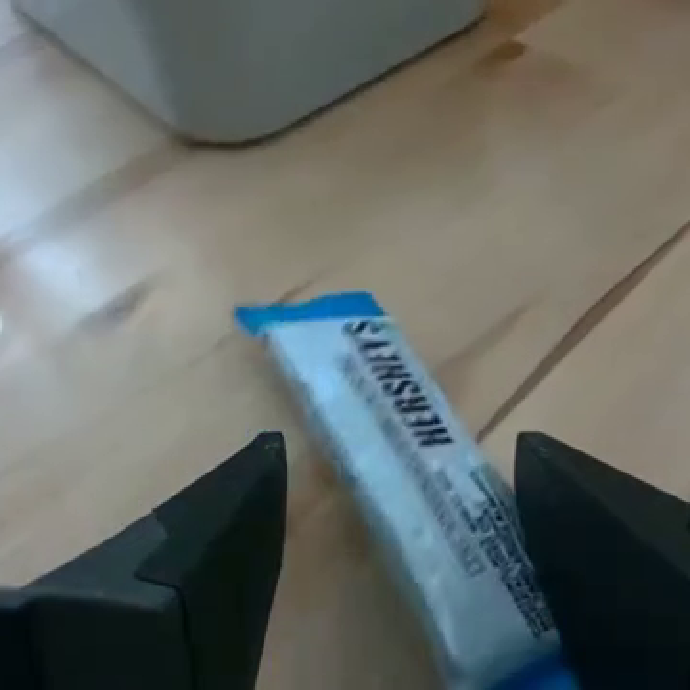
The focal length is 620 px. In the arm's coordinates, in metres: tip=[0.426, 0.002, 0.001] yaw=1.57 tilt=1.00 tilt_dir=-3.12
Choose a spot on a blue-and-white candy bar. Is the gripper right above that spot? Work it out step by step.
Blue-and-white candy bar: at (380, 411)
Where the gripper would land: (404, 458)
Error right in the picture ~ -0.004 m
Error up in the picture ~ 0.009 m
Picture right, in the arm's axes = (cos(yaw), sin(yaw)) = (cos(1.57), sin(1.57)) = (0.001, 1.000)
Picture up, in the arm's axes = (-sin(yaw), cos(yaw)) = (-1.000, 0.001)
Move = error right * picture right + error up * picture up = -0.004 * (0.001, 1.000) + 0.009 * (-1.000, 0.001) = (-0.009, -0.004) m
Target = tip + move = (0.426, 0.002) + (-0.009, -0.004) = (0.417, -0.002) m
Distance to move = sqrt((-0.009)**2 + (-0.004)**2) = 0.010 m
Lined up (within 0.02 m)? 0.010 < 0.02, so yes
